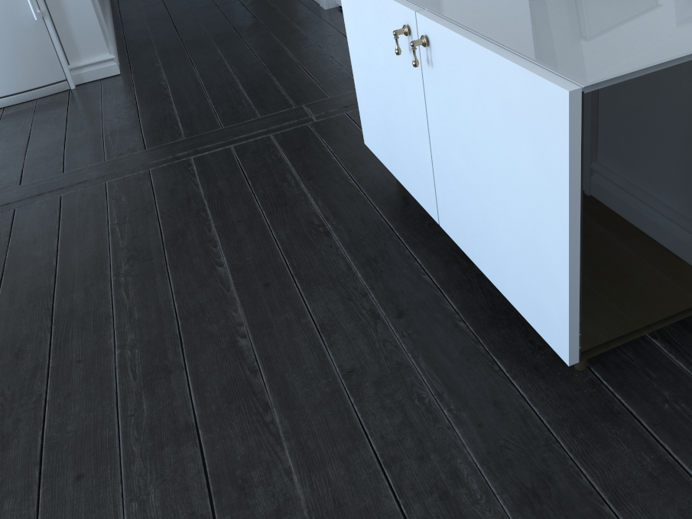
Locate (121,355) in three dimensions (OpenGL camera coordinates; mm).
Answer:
(-593, -251, -1847)

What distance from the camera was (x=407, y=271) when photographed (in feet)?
6.33

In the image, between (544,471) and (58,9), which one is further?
(58,9)

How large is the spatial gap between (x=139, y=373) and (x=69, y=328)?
343 millimetres

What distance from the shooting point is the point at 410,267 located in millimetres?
1943

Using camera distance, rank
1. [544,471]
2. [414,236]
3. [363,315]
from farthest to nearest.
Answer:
[414,236] > [363,315] > [544,471]

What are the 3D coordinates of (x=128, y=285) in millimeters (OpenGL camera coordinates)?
(-664, -76, -2101)

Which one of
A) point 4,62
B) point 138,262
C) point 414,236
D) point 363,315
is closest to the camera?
point 363,315

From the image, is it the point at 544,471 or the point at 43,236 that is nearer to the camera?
the point at 544,471

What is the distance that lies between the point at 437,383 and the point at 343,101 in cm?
172

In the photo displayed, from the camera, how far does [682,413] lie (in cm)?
142

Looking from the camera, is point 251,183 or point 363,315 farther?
point 251,183

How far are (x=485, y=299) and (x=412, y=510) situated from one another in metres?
0.62

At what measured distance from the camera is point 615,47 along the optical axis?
7454mm

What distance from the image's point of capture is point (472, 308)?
5.80 feet

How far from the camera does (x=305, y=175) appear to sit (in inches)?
97.9

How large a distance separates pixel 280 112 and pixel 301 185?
27.5 inches

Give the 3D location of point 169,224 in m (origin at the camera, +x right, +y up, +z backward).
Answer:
(-0.61, 0.12, -2.36)

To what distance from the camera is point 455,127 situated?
153cm

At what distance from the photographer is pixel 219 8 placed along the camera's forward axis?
473cm

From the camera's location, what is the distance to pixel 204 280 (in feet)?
6.76

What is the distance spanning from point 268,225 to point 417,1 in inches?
165

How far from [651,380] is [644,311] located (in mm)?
7971
